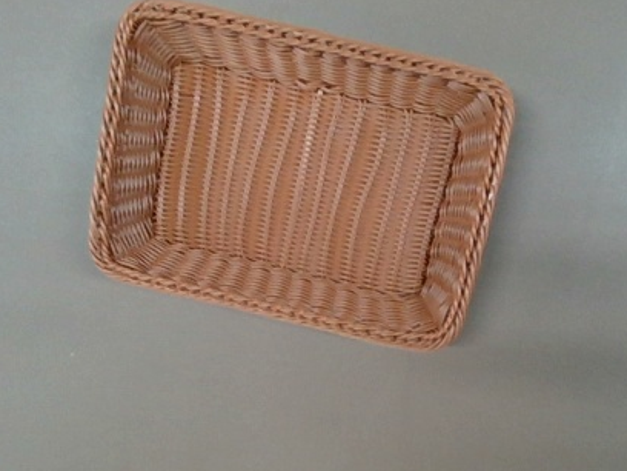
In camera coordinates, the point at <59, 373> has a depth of 63 centimetres.
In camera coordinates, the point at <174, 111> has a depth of 59 centimetres.
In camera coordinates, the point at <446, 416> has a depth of 59 centimetres.
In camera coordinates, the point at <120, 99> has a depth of 54 centimetres.
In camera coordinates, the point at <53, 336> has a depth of 62 centimetres.
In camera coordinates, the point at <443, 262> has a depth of 55 centimetres.
